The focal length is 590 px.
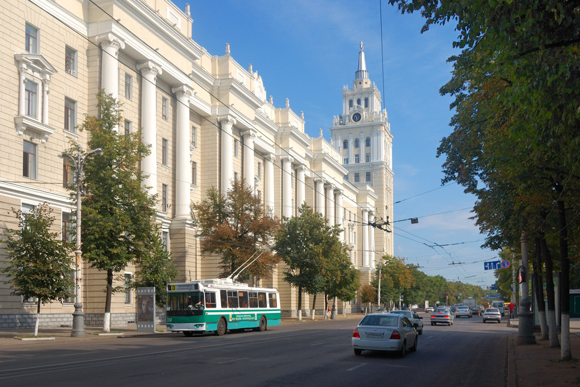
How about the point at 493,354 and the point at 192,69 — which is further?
the point at 192,69

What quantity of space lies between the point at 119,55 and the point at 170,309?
21150 mm

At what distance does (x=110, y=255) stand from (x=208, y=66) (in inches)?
1218

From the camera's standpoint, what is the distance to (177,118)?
164 feet

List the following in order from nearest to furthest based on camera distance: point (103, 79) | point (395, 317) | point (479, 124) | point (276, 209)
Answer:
point (395, 317) < point (479, 124) < point (103, 79) < point (276, 209)

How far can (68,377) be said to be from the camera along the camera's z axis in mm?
12617

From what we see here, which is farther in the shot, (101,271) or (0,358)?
(101,271)

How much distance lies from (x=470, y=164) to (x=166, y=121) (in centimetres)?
2840

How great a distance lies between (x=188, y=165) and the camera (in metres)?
50.1

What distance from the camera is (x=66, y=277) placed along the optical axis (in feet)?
90.7

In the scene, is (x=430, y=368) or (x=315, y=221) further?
(x=315, y=221)

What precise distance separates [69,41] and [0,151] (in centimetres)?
1055

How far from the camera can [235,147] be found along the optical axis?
195 feet

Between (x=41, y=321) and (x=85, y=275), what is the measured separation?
19.9ft

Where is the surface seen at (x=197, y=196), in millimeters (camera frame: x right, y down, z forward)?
(-8544, 314, 54031)

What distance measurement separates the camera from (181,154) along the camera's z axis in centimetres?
4938

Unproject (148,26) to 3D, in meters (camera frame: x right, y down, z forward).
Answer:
(-10.84, -12.78, 44.94)

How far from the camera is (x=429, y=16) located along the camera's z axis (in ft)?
38.5

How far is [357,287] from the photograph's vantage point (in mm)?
65625

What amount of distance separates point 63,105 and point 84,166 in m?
8.01

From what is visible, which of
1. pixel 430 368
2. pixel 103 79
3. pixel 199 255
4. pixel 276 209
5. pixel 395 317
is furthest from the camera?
pixel 276 209

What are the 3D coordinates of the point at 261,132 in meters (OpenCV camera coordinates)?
(-3.20, -6.97, 66.75)

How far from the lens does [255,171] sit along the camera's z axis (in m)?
65.2
